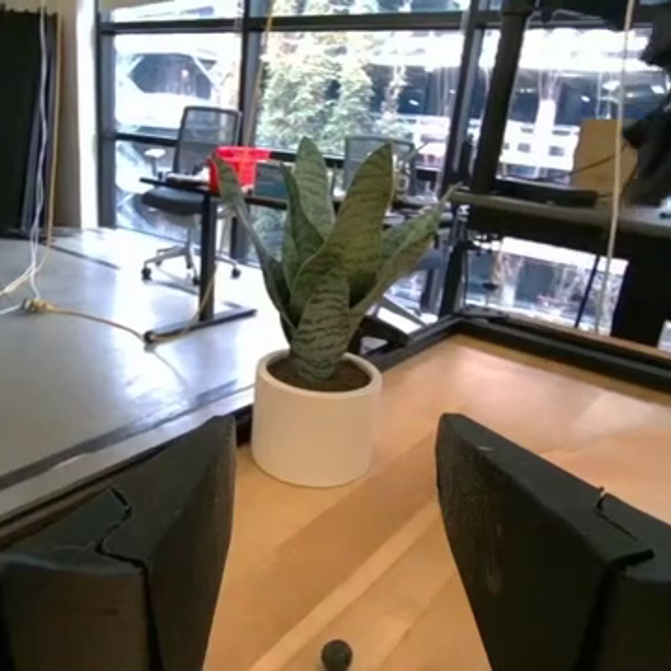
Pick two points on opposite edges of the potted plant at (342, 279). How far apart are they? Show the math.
True size ≈ 23.4 cm
Edges: (328, 168), (367, 469)
Size in pixels = √((367 - 328)² + (469 - 168)²) = 304 px
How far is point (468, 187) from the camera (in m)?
1.196
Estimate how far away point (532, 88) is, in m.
3.083
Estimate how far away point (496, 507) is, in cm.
8.0
